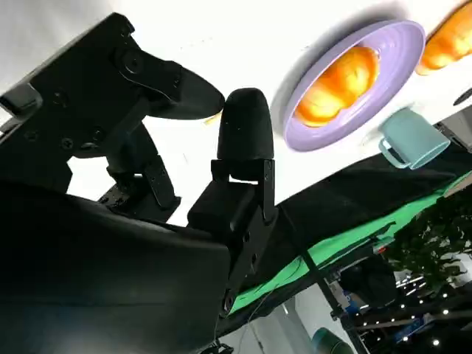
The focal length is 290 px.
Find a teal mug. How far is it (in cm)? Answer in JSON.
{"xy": [413, 141], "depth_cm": 50.5}
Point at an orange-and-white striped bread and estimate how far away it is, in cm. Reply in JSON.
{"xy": [338, 84], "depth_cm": 30.3}
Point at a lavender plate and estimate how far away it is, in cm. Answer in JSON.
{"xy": [402, 46], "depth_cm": 34.4}
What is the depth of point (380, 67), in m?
0.368
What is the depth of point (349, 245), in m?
0.989
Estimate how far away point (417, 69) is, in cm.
40.1
